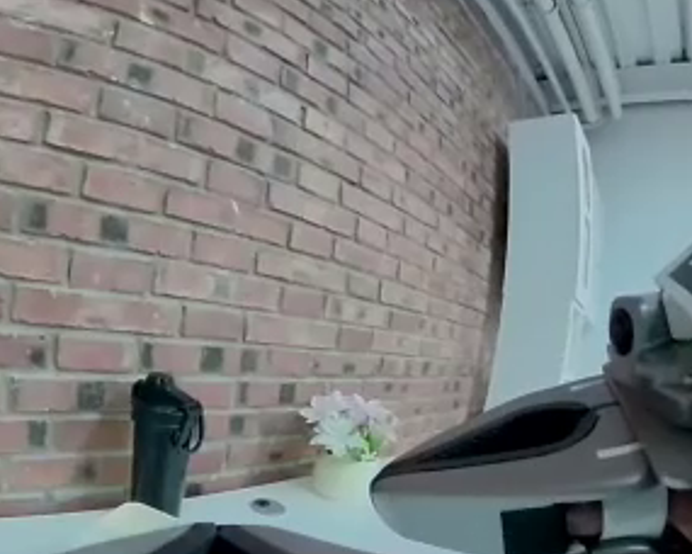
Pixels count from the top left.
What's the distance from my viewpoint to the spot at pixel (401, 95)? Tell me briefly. Close to 95.8 cm.
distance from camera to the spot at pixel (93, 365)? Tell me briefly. Estimated at 38.3 cm.
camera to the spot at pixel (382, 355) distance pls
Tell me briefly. Roughly 88.9 cm.
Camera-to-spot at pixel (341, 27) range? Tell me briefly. 79.0 cm.
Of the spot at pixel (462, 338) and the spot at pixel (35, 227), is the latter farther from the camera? no
